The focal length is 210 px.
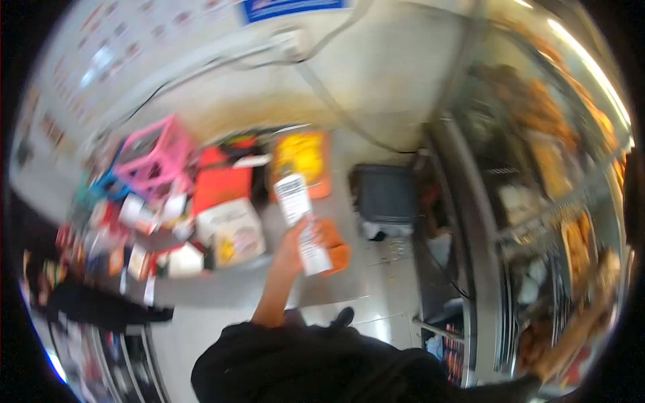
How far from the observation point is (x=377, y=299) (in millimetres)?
1306

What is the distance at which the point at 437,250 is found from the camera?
43.75 inches

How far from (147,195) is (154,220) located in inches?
5.02

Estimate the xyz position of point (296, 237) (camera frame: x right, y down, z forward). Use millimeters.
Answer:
(-52, 69, 367)

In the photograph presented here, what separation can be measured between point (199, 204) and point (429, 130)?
3.223 feet

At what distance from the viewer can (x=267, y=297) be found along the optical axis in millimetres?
344

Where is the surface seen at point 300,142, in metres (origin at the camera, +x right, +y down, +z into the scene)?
(-0.097, -0.226, 0.805)

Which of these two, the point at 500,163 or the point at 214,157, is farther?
the point at 214,157

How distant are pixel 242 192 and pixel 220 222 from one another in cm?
13.7

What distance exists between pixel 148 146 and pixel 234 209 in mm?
453

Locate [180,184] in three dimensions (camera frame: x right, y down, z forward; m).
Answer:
(-0.603, -0.059, 0.704)

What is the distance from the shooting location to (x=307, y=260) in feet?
1.19

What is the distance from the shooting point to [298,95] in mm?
710

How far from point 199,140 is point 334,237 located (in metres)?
0.67

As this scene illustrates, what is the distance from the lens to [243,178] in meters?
0.70

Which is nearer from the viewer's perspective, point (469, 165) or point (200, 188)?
point (469, 165)

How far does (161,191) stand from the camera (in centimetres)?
70.1

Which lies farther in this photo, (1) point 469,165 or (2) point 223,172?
(2) point 223,172

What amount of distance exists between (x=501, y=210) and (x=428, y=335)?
944 millimetres

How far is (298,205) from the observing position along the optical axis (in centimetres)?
38.8

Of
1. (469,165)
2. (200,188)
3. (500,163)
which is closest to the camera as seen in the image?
(500,163)

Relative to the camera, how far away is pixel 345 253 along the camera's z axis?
2.112 ft

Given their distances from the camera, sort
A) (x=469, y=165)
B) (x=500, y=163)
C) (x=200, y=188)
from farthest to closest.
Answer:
(x=200, y=188) → (x=469, y=165) → (x=500, y=163)
